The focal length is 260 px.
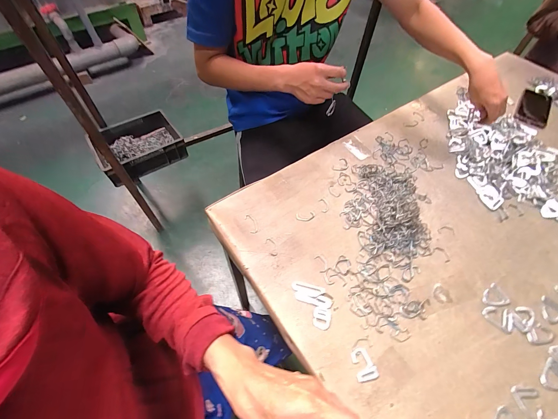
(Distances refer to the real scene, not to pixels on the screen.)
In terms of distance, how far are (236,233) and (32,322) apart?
377mm

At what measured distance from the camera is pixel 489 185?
0.607 metres

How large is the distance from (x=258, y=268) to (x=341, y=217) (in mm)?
199

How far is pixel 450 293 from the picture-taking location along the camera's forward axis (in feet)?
1.510

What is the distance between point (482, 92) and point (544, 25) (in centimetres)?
81.8

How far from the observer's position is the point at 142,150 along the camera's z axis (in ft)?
3.824

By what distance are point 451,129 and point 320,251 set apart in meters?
0.550

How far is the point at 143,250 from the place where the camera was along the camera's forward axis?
1.105 ft

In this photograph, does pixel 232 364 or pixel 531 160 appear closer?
pixel 232 364

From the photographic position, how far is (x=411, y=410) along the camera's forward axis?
14.42 inches

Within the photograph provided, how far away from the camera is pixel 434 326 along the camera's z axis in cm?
42.9

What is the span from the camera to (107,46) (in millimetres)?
2044

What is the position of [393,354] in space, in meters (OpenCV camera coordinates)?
(0.175, 0.222, 0.404)

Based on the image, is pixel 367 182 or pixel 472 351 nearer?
pixel 472 351

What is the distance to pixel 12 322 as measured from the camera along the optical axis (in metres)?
0.138

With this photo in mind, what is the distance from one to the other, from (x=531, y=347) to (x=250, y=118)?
0.775 metres

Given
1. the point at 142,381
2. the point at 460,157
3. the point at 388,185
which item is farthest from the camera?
the point at 460,157

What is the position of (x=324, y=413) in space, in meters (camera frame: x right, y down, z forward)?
(0.037, 0.167, 0.216)

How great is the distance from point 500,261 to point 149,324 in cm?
61.3

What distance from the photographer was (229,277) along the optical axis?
1287mm

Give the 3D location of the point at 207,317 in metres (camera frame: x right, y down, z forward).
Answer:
(-0.081, 0.123, 0.301)

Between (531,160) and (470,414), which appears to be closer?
(470,414)

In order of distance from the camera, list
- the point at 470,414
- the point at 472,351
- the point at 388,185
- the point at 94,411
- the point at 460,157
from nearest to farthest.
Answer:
the point at 94,411 < the point at 470,414 < the point at 472,351 < the point at 388,185 < the point at 460,157
